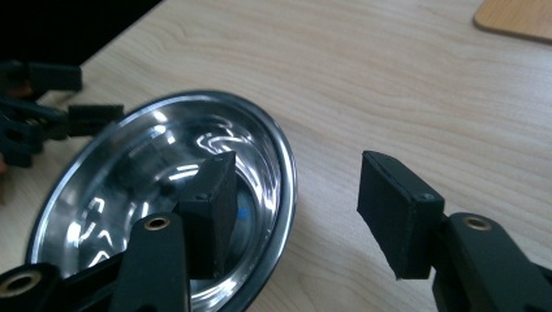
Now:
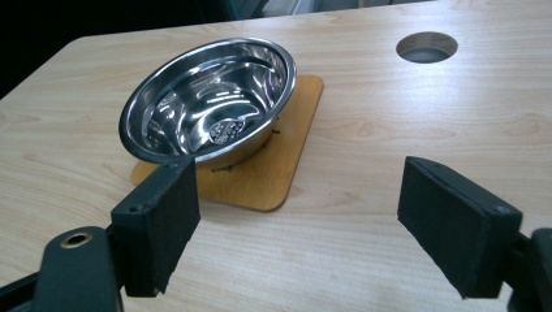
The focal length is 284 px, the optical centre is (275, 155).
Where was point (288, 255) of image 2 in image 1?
out of view
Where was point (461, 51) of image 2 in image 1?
out of view
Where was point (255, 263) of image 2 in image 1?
out of view
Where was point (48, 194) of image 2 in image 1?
[351, 24]
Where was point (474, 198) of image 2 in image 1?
on the gripper
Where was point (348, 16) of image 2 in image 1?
out of view
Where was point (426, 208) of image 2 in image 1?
on the gripper
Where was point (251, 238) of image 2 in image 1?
out of view
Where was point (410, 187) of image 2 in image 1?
on the gripper
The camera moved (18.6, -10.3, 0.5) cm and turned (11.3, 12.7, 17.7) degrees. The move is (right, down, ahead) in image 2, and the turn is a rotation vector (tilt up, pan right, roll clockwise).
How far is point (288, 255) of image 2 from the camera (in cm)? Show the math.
Match in image 1: out of view, so can't triangulate
Depth by eye ~ 16.8 cm
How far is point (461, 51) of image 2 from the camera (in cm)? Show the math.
Match in image 1: out of view, so can't triangulate
Depth by eye ~ 23.8 cm
